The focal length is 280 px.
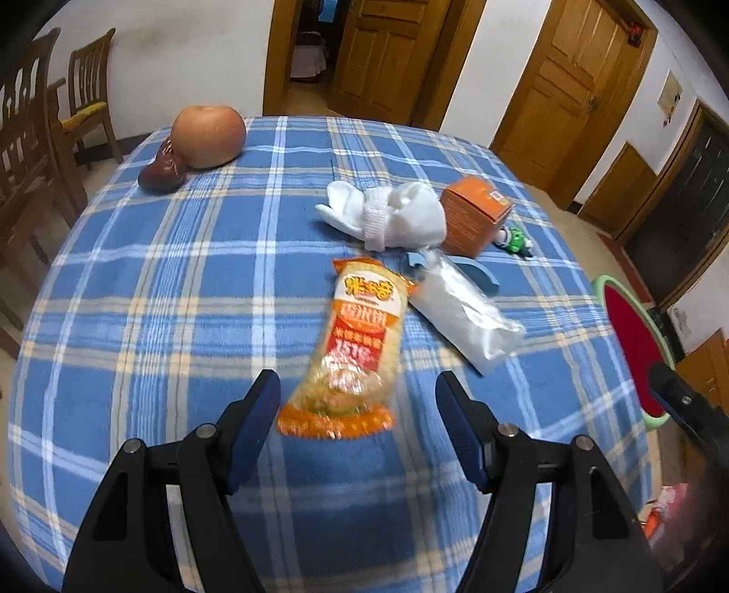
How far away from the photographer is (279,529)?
90 millimetres

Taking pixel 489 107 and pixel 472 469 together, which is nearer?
pixel 472 469

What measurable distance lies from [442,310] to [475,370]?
0.04 m

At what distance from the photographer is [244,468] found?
2.72 inches

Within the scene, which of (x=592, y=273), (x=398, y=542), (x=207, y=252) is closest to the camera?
(x=398, y=542)

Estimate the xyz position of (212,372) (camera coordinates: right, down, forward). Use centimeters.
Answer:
(-7.6, 3.6, 12.5)

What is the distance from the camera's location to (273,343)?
0.467ft

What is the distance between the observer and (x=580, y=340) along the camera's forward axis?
0.19 meters

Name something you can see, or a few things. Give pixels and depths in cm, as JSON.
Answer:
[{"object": "blue plaid counter", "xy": [182, 292], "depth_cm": 14.7}, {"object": "orange crinkly snack packet", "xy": [353, 346], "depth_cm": 12.6}]

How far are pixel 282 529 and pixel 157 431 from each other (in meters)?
0.08

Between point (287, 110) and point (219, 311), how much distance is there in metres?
2.24

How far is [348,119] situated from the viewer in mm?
343

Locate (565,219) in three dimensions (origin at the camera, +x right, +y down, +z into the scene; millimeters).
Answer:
(1583, -639, 1689)

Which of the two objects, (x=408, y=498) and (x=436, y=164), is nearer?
(x=408, y=498)

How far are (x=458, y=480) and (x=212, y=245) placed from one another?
0.684ft

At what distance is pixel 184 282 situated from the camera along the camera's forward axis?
151 mm

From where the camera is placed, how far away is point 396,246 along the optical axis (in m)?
0.18

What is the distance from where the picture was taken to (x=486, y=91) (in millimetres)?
1106
